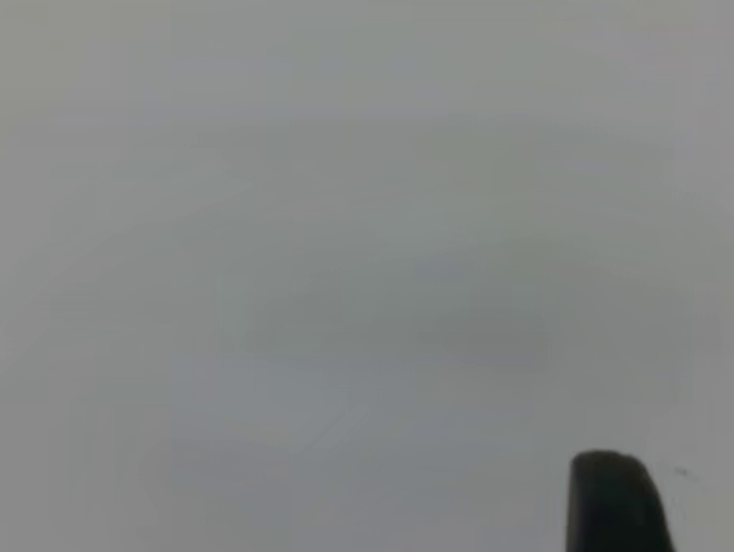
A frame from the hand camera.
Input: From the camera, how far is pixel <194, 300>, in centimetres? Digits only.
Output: 49.6
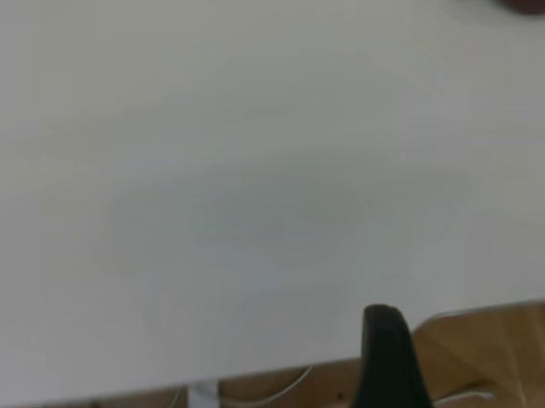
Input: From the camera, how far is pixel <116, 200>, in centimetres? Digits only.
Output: 51.0
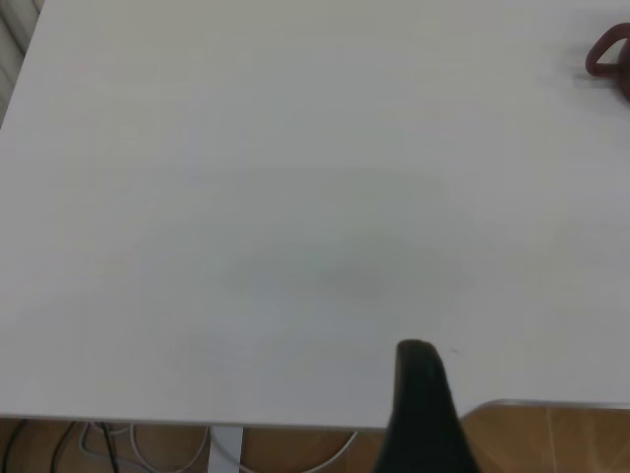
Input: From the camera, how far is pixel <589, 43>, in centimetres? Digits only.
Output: 59.6
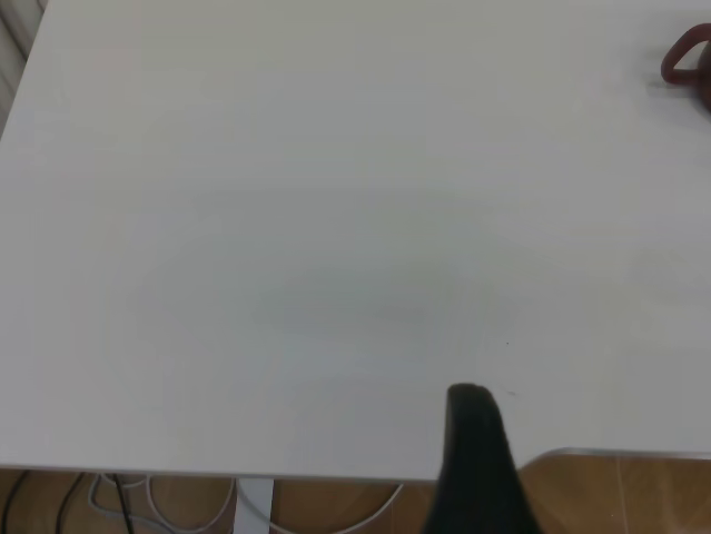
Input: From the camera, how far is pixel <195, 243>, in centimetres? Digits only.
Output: 51.1
